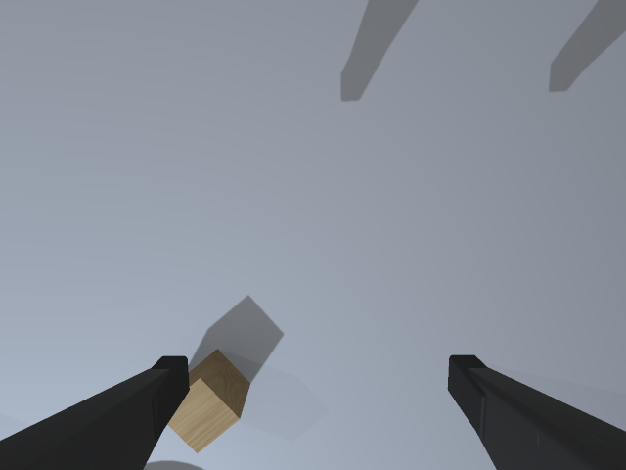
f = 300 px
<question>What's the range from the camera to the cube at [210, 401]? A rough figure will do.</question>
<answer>Around 15 cm.</answer>
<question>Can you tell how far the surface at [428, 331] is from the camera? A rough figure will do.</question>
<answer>Maybe 18 cm.</answer>
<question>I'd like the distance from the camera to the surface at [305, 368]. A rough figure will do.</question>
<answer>Around 19 cm.</answer>
